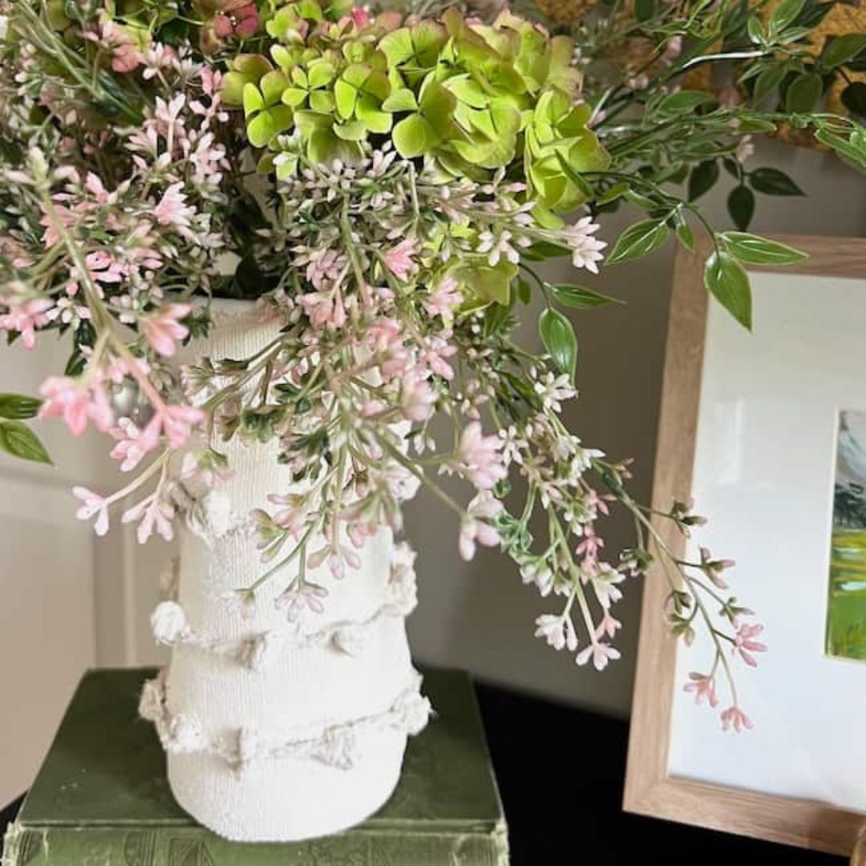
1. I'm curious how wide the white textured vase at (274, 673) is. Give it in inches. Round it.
My estimate is 5 inches.
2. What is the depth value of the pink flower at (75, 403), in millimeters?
I'd estimate 532 millimeters.
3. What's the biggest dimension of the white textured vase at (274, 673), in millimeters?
Around 258 millimeters long.
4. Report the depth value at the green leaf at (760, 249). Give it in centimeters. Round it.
Roughly 69 centimeters from the viewpoint.
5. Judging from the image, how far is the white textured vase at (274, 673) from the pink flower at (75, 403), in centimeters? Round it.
30 centimeters or so.
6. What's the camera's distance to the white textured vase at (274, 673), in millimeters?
Around 802 millimeters.
